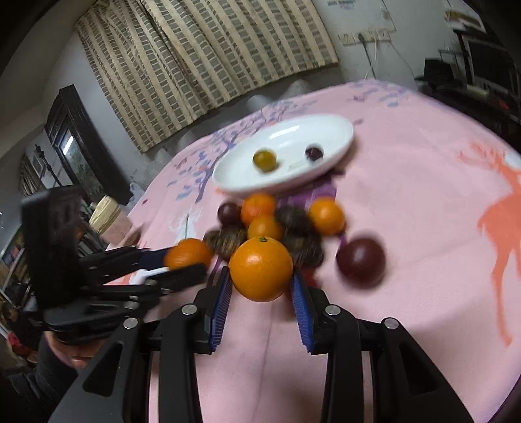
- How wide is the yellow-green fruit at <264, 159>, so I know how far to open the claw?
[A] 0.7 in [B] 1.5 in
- B
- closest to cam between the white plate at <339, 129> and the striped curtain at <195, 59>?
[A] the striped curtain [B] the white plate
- B
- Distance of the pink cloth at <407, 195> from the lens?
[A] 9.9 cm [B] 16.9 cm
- B
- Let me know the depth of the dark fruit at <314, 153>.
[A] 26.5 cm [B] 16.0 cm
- A
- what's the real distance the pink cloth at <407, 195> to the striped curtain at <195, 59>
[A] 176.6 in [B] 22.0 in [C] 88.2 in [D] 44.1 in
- D
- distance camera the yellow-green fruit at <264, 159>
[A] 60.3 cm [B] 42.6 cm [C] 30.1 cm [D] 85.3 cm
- C
